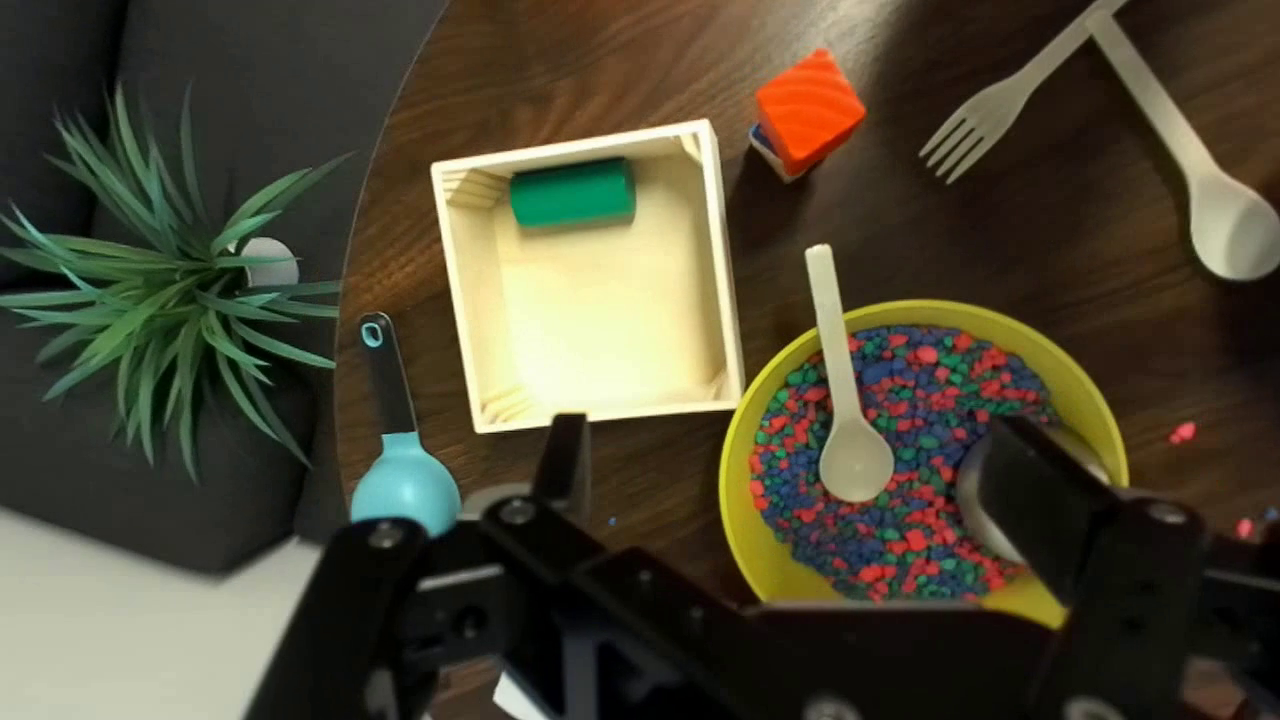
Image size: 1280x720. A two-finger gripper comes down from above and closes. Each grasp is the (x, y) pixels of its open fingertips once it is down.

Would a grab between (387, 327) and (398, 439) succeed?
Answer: No

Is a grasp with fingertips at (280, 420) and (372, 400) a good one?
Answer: No

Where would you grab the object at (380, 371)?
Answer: [[367, 408], [427, 401]]

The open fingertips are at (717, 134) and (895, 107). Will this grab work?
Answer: Yes

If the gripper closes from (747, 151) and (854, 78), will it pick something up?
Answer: Yes

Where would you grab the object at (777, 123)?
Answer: [[744, 159], [863, 78]]

